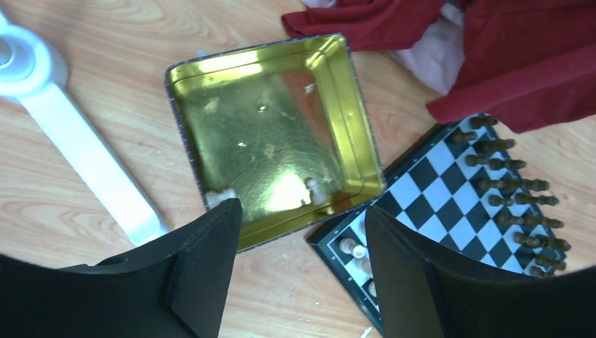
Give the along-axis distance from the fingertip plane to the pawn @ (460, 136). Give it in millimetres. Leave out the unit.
192
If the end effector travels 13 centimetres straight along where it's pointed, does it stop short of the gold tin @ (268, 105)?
yes
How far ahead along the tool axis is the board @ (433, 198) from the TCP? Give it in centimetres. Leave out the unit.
13.2
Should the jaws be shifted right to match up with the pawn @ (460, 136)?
yes
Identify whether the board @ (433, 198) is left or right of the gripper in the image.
right
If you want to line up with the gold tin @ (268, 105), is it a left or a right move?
left
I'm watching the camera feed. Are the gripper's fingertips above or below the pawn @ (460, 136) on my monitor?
below
